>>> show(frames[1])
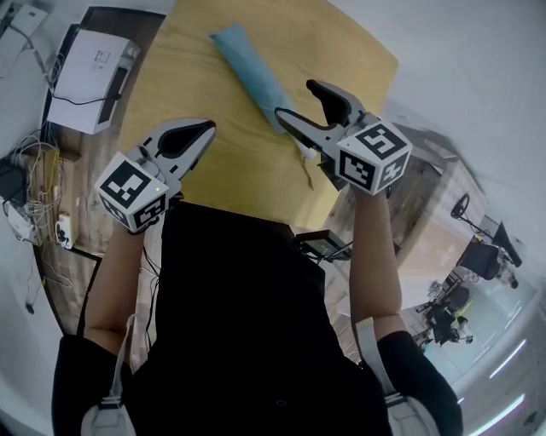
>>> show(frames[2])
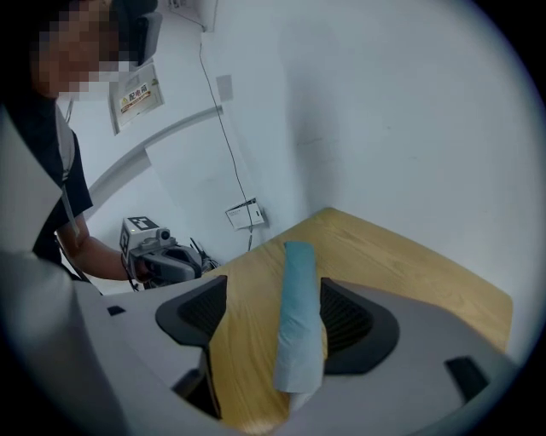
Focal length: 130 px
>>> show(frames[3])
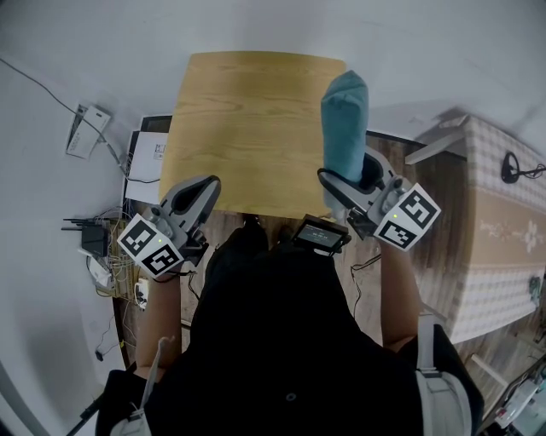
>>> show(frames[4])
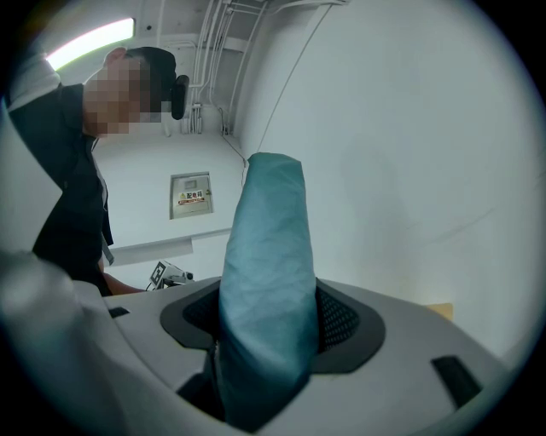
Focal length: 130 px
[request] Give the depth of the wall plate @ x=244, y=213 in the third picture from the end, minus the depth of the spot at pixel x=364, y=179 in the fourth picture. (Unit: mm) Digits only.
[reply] 650
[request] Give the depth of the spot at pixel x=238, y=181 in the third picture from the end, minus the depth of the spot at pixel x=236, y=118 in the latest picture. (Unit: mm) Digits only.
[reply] -521
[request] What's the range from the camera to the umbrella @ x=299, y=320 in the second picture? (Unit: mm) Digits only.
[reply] 146
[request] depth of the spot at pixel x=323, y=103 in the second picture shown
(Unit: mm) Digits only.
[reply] 263
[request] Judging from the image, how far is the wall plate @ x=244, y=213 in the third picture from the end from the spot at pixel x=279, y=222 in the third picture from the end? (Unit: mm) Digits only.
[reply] 306
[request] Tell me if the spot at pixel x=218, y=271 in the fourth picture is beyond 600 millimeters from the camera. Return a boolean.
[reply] True
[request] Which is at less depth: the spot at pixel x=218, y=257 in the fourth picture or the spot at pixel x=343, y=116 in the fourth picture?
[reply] spot at pixel x=343, y=116 in the fourth picture
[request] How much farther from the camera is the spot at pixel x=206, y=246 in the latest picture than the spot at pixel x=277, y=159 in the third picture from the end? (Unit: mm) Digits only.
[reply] 527
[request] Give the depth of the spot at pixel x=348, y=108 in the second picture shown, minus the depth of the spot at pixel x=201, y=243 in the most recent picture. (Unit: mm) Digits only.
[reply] -928
